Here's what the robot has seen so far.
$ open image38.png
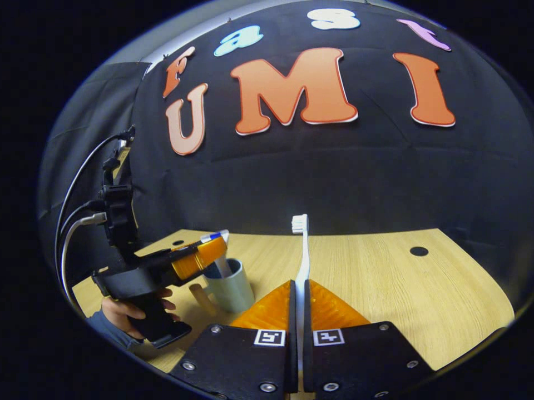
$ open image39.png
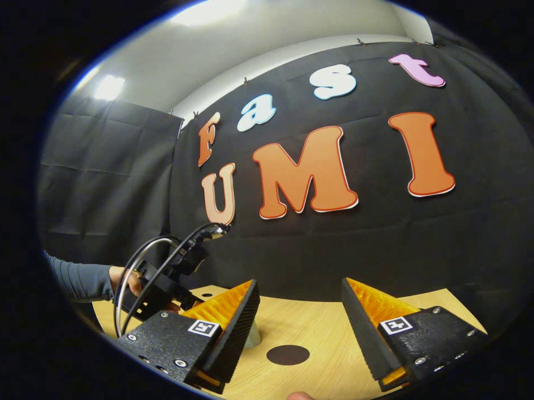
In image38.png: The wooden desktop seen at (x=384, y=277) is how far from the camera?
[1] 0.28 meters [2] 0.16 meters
[1] 0.28 meters
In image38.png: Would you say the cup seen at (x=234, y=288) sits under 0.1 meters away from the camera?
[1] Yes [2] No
[2] No
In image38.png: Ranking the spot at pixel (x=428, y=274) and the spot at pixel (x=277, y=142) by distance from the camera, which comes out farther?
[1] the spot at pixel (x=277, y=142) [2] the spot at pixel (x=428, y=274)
[1] the spot at pixel (x=277, y=142)
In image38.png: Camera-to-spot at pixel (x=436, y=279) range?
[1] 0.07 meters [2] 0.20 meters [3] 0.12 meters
[2] 0.20 meters
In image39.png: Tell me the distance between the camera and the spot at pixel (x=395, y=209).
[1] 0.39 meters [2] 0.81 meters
[1] 0.39 meters
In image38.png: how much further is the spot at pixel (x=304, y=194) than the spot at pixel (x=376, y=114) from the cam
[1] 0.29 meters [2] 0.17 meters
[2] 0.17 meters
